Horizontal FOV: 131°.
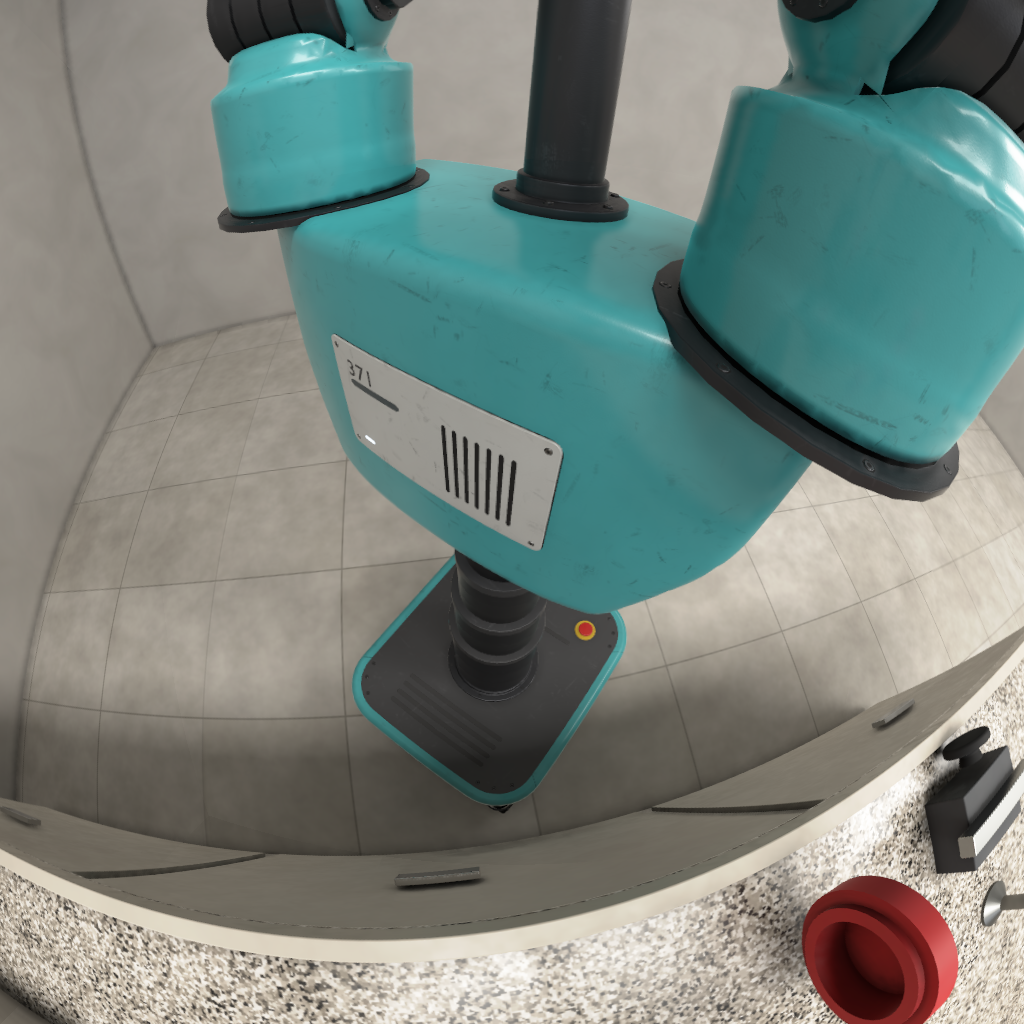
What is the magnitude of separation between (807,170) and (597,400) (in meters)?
0.12

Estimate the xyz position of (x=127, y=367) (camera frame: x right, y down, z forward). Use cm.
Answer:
(-212.6, -79.9, 174.9)

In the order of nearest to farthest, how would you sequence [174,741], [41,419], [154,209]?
1. [174,741]
2. [41,419]
3. [154,209]

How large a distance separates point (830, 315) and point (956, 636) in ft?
7.42

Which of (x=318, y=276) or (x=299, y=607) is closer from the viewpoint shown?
(x=318, y=276)

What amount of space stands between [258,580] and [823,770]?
59.42 inches

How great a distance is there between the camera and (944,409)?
0.10 m

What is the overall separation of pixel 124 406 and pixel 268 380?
0.92m

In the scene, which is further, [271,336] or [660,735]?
[271,336]

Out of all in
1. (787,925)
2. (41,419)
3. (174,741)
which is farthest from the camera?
(41,419)

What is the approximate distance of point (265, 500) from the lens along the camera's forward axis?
4.676ft

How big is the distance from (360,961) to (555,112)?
0.54 meters

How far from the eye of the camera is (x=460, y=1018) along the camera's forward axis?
16.6 centimetres

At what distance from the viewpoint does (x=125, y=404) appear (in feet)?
5.60

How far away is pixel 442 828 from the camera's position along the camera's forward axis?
0.90m

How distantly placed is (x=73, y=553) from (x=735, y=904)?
2199mm

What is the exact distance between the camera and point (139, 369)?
6.135ft

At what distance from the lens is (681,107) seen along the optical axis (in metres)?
1.49

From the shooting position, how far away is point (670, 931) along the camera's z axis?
0.21 meters

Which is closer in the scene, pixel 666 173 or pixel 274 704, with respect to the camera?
pixel 274 704

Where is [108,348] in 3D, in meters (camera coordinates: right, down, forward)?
(-2.101, -0.851, 1.556)

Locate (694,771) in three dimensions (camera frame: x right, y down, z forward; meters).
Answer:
(0.493, 0.701, 1.005)

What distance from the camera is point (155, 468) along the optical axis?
1477mm
